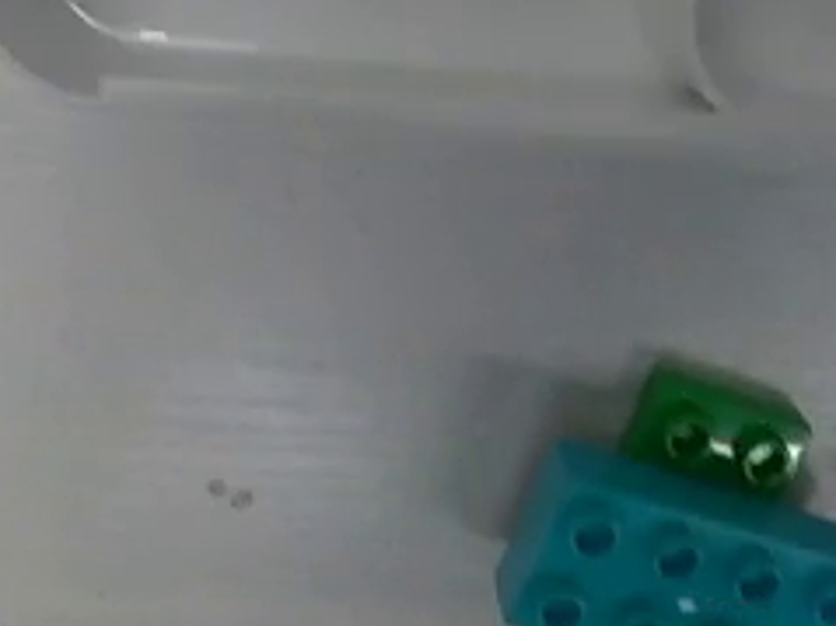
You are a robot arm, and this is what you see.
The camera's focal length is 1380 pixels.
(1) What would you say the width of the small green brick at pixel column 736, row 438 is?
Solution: 19 millimeters
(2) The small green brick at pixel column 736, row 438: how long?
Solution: 32 millimeters
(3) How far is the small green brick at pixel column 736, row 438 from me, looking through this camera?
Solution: 258 millimeters
